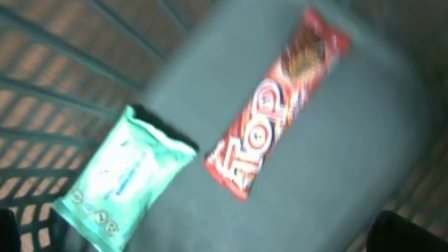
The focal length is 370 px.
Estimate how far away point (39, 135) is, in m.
0.291
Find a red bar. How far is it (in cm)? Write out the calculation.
Pixel: (279, 105)
Opposite edges: (221, 184), (330, 25)
Span in pixels = √((330 − 221)² + (184 − 25)²) = 193 px
Actual span ≈ 18.2 cm
Distance = focal length × actual span / span in pixels = 370 × 18.2 / 193 = 34.9 cm
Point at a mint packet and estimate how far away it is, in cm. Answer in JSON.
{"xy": [124, 185], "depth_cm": 34.8}
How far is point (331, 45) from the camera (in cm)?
34.7
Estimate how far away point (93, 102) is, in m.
0.317
